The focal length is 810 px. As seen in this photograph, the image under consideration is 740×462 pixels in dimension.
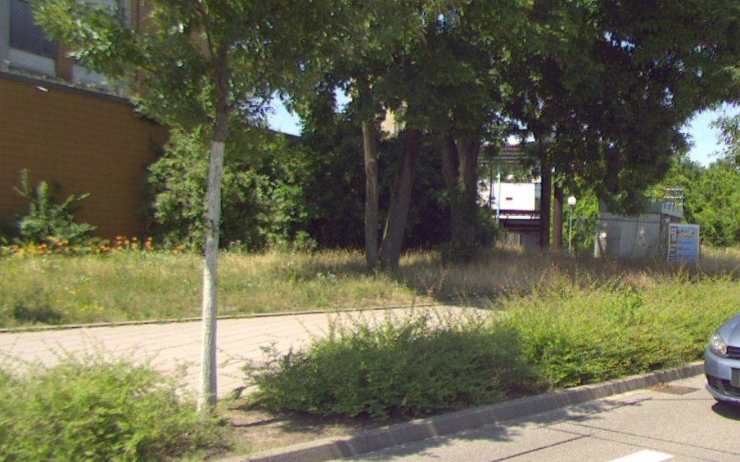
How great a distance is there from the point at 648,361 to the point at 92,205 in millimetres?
19352

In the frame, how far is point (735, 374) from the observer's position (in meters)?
6.89

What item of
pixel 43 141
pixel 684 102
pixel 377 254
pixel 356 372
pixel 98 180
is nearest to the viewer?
pixel 356 372

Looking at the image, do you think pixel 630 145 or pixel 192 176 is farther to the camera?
pixel 192 176

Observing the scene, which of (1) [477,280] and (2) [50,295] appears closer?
(2) [50,295]

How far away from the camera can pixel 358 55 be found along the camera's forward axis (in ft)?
20.5

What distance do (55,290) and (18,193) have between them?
9.83 metres

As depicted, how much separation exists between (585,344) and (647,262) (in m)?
20.5

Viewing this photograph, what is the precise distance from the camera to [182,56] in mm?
6152

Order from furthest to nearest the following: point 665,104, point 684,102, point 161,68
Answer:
1. point 665,104
2. point 684,102
3. point 161,68

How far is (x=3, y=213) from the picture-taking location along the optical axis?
22.6m

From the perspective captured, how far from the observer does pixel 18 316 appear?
38.0 ft

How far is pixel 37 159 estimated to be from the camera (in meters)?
23.4

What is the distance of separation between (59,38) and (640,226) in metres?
27.5

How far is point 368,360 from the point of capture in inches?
275

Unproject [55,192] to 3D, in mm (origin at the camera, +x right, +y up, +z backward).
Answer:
(-8366, 985, -23822)

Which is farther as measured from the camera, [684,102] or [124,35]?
[684,102]

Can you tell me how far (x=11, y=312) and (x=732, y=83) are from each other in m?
14.5

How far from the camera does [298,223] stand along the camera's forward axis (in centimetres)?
2944

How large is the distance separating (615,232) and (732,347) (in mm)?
24438

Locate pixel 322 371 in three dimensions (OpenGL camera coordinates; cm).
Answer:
(-37, -115, -704)

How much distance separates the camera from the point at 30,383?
566 centimetres

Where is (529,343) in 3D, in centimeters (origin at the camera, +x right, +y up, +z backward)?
(172, -118, -861)
